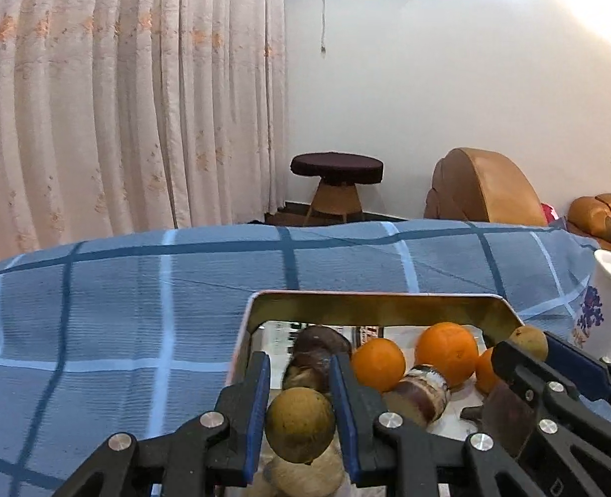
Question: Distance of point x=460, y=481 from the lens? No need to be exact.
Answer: About 6 centimetres

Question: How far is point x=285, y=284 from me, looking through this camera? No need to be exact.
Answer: About 25 centimetres

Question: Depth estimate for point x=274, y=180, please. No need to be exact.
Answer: About 235 centimetres

